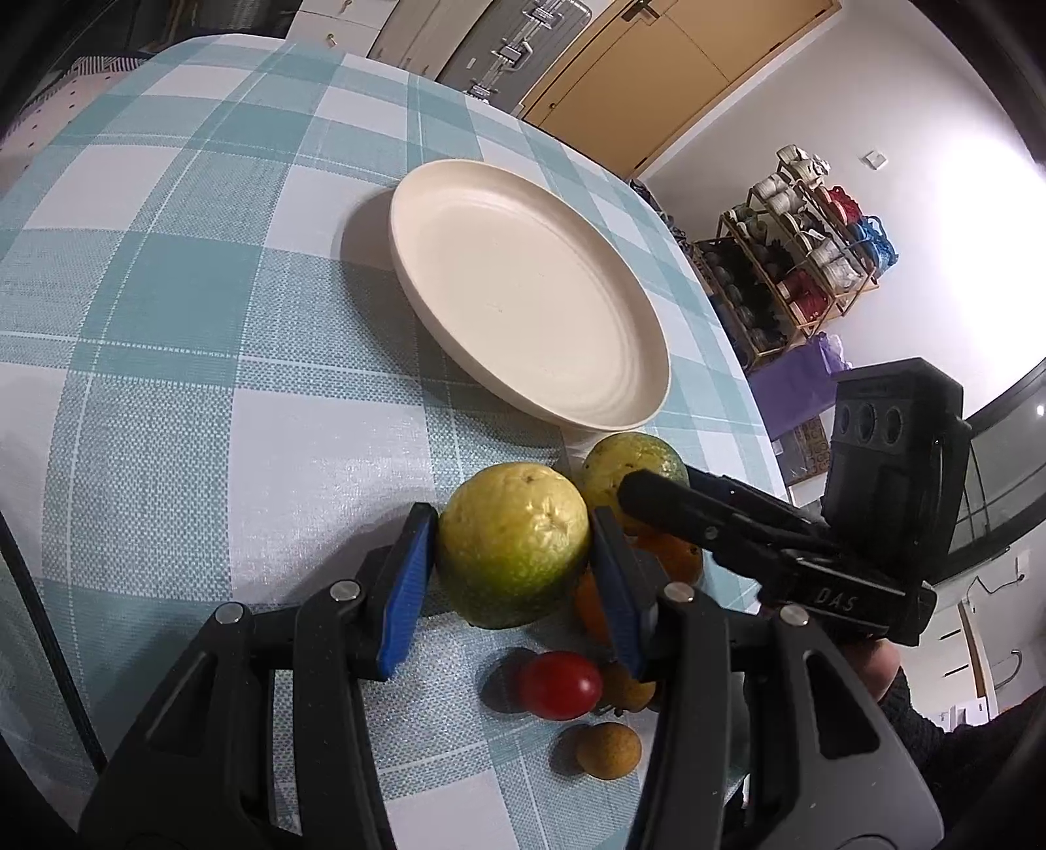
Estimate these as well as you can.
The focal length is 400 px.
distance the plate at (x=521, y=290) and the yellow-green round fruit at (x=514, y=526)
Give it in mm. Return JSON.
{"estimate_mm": 195}
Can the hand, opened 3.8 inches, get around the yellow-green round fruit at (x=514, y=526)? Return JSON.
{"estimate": true}
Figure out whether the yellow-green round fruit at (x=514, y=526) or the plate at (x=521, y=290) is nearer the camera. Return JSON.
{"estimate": "yellow-green round fruit"}
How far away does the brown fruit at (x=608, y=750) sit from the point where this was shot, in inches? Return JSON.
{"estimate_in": 5.2}
